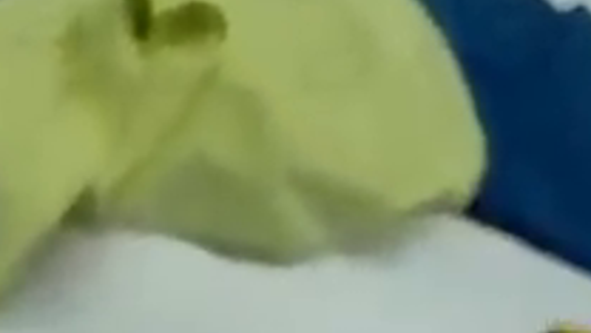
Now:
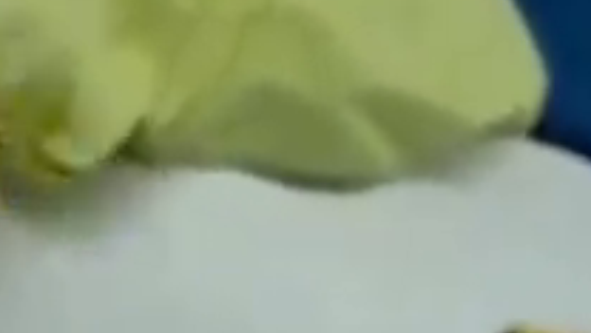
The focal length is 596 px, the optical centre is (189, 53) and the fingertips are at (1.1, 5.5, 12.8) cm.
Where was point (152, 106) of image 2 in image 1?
[100, 169]
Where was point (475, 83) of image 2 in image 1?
[410, 165]
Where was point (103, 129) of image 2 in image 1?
[52, 191]
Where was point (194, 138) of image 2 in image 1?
[137, 204]
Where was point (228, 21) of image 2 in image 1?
[177, 83]
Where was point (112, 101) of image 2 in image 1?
[61, 161]
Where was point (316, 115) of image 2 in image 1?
[255, 189]
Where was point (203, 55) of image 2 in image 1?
[151, 118]
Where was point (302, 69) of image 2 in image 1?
[241, 145]
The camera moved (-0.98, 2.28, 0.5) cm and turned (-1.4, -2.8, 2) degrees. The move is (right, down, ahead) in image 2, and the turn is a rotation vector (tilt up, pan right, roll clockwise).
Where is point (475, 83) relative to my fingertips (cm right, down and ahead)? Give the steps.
Match in image 1: (410, 165)
Lens distortion: large, but it has little effect on this depth
Corrected for the turn = (410, 165) rotated by (1.4, 2.8, -2) degrees = (446, 144)
Parallax in y = 144 − 83 = 61 px
Pixels from centre = 144 − 53 = 91 px
Depth = (focal length × move down − pixels from centre × move ahead) / parallax = (596 × 2.28 − 91 × 0.5) / 61 = (1358.88 − 45.5) / 61 = 1313.38 / 61 = 21.5 cm
Right of the camera ≈ 11.3 cm
Down from the camera ≈ 1.2 cm
Offset = (right, down, depth) − fingertips = (11.3, 1.2, 21.5) − (1.1, 5.5, 12.8) = (10.2, -4.3, 8.7) cm
Between the fingers? no
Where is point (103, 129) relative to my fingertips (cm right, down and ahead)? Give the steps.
Match in image 1: (52, 191)
Lens distortion: too large to triangulate
Depth ≈ 22.9 cm
Right of the camera = (x − centre x) × depth / focal length = (103 − 189) × 22.9 / 596 = -3.3 cm
Down from the camera = (y − centre y) × depth / focal length = (129 − 53) × 22.9 / 596 = 2.9 cm
Offset = (right, down, depth) − fingertips = (-3.3, 2.9, 22.9) − (1.1, 5.5, 12.8) = (-4.4, -2.6, 10.1) cm
Between the fingers? no
